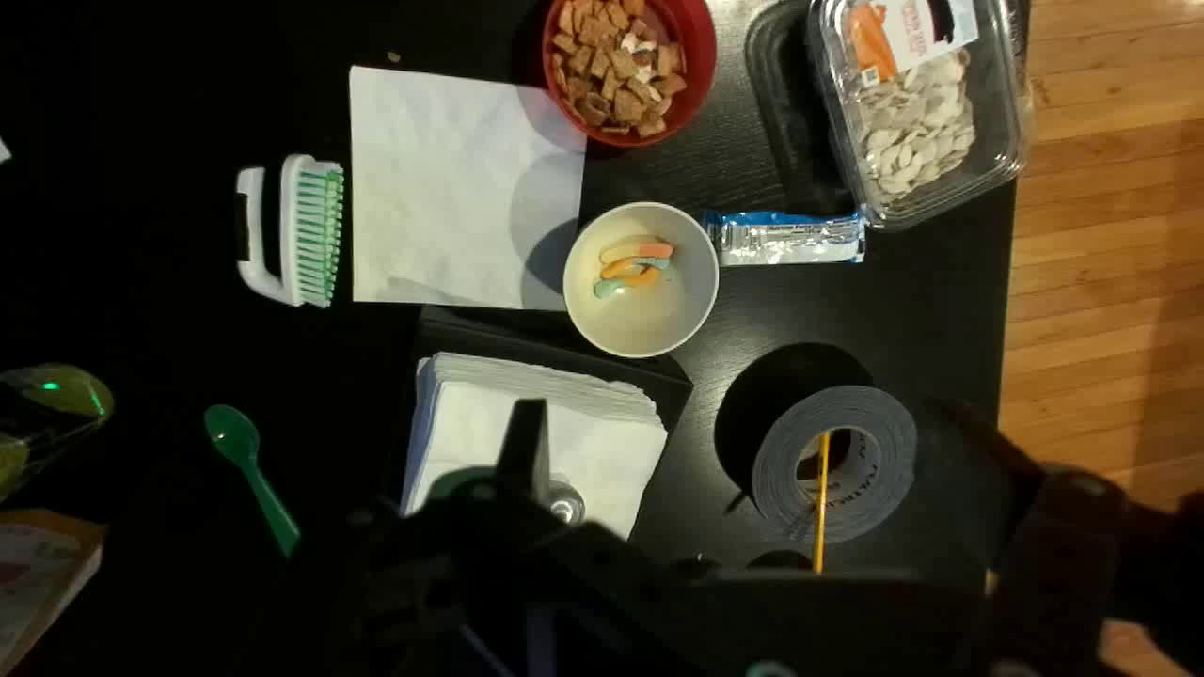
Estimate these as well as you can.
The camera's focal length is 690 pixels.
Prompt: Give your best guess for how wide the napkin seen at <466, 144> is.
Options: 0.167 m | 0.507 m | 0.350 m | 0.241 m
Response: 0.167 m

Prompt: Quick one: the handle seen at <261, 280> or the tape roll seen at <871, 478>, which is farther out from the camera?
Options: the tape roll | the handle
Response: the tape roll

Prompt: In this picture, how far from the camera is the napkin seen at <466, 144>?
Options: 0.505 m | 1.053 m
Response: 0.505 m

